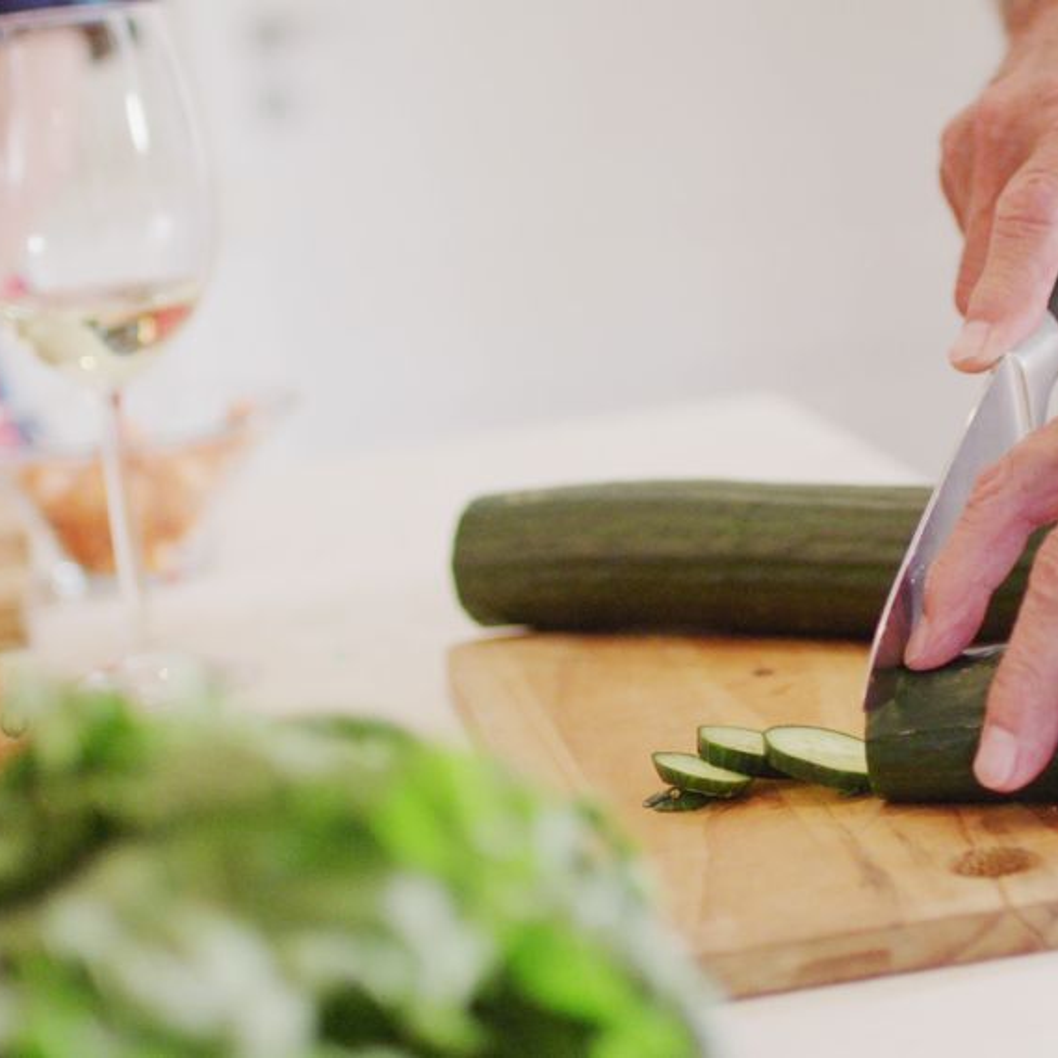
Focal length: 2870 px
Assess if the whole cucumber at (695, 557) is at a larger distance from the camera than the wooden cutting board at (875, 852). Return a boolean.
true
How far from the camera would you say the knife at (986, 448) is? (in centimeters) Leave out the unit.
94.9
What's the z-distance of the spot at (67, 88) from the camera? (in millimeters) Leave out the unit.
985
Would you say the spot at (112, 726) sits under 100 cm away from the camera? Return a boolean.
true
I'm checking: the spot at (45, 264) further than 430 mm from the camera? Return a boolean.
true
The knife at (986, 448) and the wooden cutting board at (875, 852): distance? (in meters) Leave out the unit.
0.161
